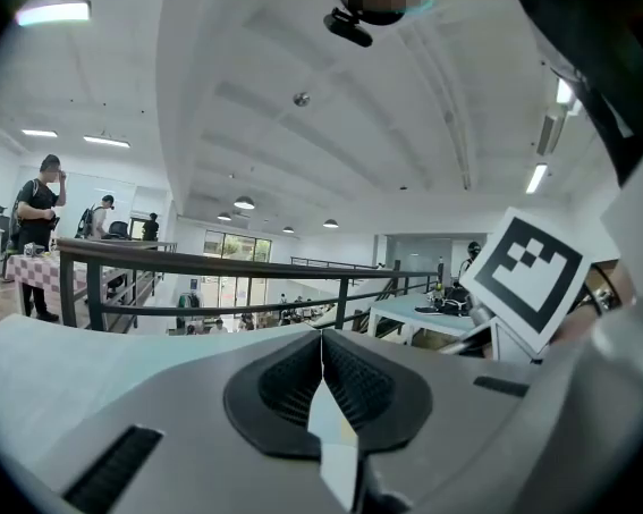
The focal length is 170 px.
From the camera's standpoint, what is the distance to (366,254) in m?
5.591

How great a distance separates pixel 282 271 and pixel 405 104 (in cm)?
316.6

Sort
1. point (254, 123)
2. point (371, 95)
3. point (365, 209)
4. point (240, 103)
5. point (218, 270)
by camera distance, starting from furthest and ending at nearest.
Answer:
point (365, 209)
point (254, 123)
point (240, 103)
point (371, 95)
point (218, 270)

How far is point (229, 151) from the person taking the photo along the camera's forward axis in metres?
3.526

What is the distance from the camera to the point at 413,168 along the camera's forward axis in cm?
356.4

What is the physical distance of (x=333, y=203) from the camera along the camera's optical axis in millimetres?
6632

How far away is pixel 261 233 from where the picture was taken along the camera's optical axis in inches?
244.26

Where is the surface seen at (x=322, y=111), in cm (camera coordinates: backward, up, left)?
(-253.7, 267.2, -2.5)

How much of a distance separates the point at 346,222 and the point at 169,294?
5.645 meters

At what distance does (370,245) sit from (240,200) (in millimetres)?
4118

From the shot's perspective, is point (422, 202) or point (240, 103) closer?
point (240, 103)

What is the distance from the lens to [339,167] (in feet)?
14.164

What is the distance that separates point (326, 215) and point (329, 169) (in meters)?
2.276

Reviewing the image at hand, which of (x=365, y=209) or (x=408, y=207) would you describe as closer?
(x=408, y=207)

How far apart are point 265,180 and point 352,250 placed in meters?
3.727

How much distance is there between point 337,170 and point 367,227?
2.175 meters

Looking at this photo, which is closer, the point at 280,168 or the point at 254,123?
the point at 254,123

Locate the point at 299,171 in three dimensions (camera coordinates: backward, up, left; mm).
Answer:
(-4623, 2490, 631)

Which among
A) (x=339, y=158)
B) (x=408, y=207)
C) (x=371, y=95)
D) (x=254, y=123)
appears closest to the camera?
(x=371, y=95)

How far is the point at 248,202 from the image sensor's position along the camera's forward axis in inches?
147.46

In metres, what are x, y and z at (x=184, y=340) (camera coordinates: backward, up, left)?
(-0.431, -0.275, 0.438)

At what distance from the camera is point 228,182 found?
5.113 meters

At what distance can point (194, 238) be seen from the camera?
5.307 meters
